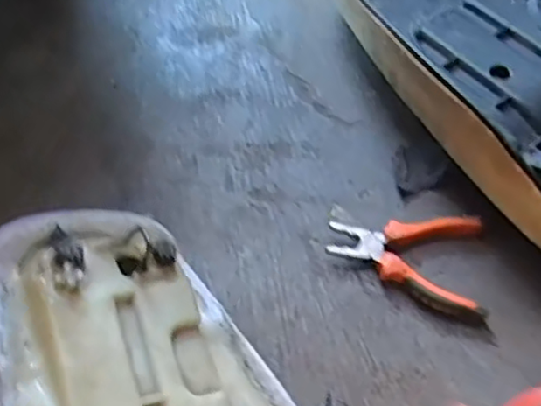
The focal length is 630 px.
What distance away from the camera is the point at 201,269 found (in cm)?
61.8

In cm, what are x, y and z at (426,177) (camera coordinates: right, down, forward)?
(16.3, -2.7, 66.6)

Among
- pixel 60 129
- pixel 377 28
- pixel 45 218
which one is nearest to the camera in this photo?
pixel 45 218

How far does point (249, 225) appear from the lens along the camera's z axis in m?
0.642

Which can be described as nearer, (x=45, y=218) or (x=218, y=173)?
(x=45, y=218)

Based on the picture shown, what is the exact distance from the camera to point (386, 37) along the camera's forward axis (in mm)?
632

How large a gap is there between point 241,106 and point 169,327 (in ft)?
0.966

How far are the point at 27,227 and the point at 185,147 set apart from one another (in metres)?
0.201

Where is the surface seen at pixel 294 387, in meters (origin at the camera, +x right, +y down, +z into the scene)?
(0.022, 0.163, 0.561)

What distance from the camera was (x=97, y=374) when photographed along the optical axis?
1.557 feet

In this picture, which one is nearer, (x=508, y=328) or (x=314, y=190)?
(x=508, y=328)

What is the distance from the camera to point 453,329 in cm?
58.9

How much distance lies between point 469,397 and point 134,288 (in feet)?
1.008

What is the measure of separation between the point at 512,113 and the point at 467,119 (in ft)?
0.223

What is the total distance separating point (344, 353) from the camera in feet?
1.895

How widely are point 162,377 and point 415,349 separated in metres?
0.230

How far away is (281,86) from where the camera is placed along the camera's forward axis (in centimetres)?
73.4

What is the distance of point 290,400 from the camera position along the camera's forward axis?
1.777 ft

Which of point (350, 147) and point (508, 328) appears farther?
point (350, 147)

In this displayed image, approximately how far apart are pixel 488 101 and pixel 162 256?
33.7 centimetres

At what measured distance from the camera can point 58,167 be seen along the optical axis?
26.99 inches

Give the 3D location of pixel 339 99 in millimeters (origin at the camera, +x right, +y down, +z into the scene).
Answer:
(79, -118, 723)

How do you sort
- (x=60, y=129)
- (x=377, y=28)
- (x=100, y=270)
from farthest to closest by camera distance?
(x=60, y=129) > (x=377, y=28) > (x=100, y=270)
